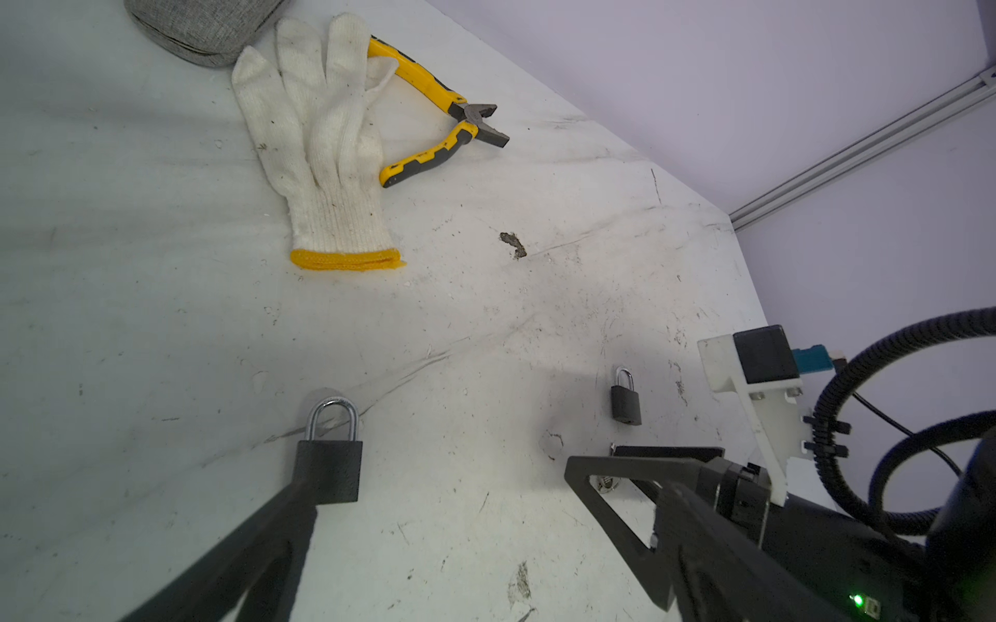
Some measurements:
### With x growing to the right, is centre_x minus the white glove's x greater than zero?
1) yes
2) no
1)

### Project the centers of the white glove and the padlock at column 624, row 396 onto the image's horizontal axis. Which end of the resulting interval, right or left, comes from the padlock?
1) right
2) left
1)

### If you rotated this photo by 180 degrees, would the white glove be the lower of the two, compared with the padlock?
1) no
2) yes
2)

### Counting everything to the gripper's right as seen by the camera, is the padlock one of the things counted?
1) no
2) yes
2)

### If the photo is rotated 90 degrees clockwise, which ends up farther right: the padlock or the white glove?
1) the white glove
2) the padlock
1)

